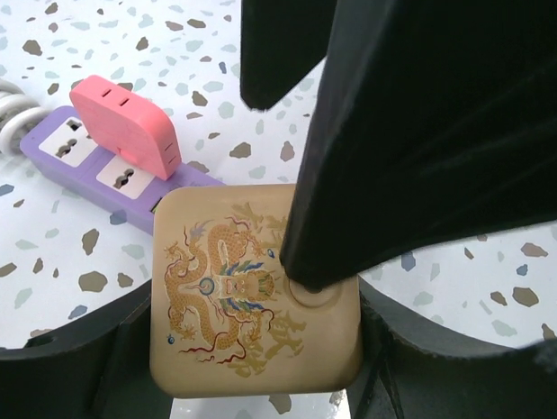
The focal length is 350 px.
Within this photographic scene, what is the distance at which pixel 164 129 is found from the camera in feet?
0.653

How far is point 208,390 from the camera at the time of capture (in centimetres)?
8.7

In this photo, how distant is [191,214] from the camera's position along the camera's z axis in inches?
3.75

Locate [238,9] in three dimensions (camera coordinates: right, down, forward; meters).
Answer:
(-0.043, -0.218, 0.381)

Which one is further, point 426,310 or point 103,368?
point 426,310

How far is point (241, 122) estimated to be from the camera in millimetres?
309

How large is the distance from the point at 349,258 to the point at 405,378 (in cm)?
2.4

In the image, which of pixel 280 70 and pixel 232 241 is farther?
pixel 280 70

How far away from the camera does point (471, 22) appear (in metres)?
0.037

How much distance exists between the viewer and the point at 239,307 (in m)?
0.090

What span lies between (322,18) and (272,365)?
113 mm

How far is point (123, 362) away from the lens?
8.3 cm

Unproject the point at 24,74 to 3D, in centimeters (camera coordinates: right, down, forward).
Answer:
(-23.0, -12.2, 31.6)

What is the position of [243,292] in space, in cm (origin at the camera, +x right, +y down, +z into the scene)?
(-0.9, 2.1, 9.1)

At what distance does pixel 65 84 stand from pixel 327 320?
1.098 ft

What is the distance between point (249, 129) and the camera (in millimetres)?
305

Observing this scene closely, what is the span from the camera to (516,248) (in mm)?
270

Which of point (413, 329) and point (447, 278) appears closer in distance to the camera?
point (413, 329)

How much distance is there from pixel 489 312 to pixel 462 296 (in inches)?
0.82

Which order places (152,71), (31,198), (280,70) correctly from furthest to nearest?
(152,71) → (31,198) → (280,70)

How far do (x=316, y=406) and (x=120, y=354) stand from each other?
16.8 cm

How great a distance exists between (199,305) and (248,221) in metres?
0.025

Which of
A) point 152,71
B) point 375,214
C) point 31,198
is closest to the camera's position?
point 375,214
